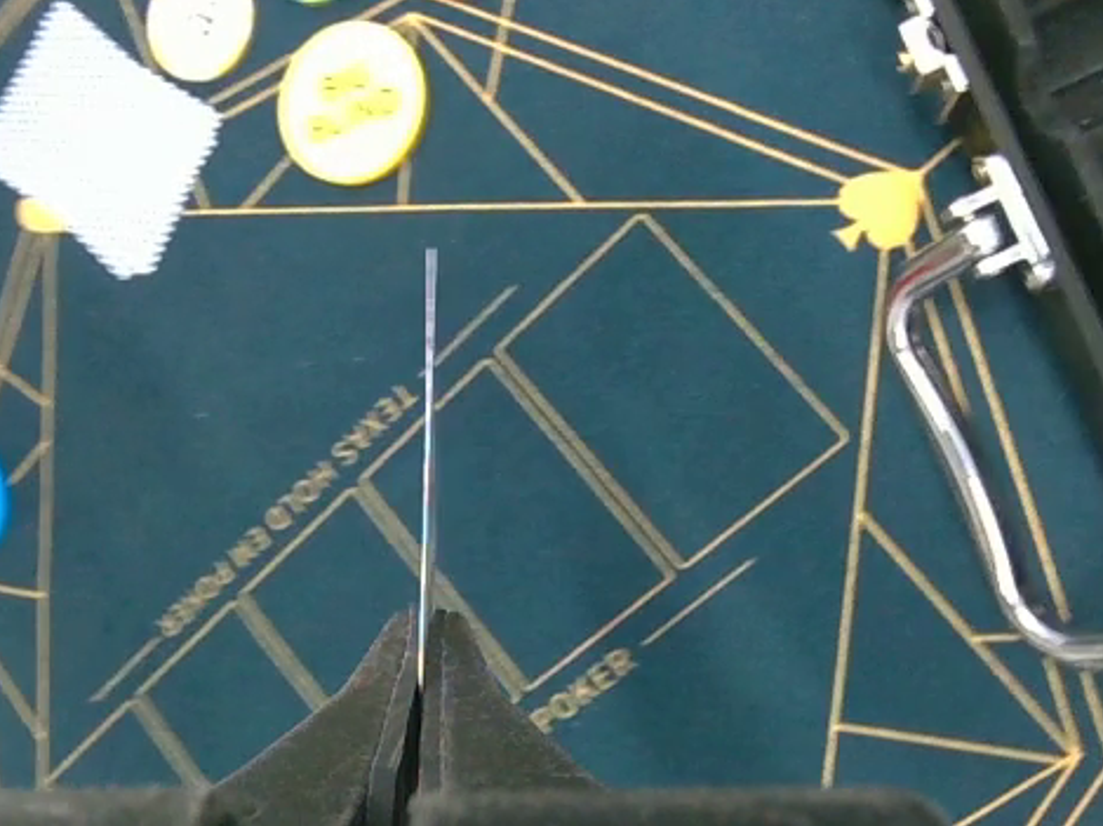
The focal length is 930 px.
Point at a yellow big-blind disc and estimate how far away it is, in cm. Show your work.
Pixel: (351, 116)
Edge pixels: (352, 22), (352, 184)
Span in pixels = 184 − 22 = 162 px
Physical span ≈ 5.2 cm
Depth = focal length × physical span ÷ span in pixels = 930 × 5.2 ÷ 162 = 29.9 cm
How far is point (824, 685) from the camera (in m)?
0.263
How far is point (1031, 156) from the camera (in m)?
0.207
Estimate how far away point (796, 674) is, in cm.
26.6
